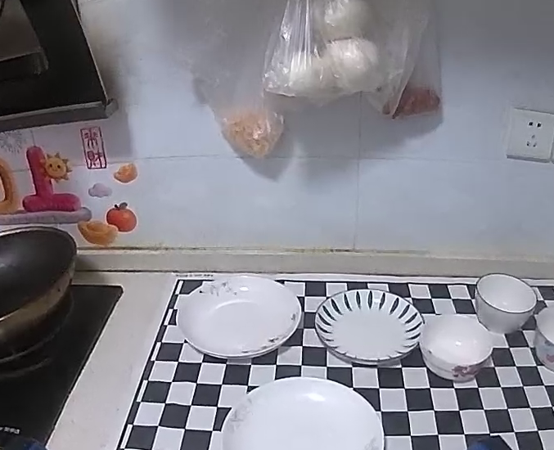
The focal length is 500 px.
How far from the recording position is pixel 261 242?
97.4 centimetres

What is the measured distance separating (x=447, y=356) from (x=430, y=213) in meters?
0.28

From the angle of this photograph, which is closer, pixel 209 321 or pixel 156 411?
pixel 156 411

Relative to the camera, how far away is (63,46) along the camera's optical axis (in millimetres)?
679

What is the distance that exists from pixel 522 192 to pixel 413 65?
34.0 cm

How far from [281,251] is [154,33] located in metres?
0.47

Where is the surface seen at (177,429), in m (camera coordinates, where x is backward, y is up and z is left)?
(-0.648, -0.285, 0.138)

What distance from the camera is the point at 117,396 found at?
703mm

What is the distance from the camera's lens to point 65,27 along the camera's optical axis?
0.66 metres

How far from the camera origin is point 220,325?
2.782ft

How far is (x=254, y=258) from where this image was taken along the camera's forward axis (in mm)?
971

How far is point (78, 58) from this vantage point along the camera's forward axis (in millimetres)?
696

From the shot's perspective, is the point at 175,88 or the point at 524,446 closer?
the point at 524,446

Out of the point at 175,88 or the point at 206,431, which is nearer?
the point at 206,431

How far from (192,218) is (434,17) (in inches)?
22.48

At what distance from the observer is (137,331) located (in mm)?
832

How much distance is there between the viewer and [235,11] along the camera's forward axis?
736 mm

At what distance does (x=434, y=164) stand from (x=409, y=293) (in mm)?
244

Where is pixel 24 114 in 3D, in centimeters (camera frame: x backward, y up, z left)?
(-76.1, 20.0, 42.2)

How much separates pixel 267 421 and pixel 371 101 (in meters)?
0.51

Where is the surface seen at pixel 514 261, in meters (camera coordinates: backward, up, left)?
(-0.937, -0.062, -0.483)
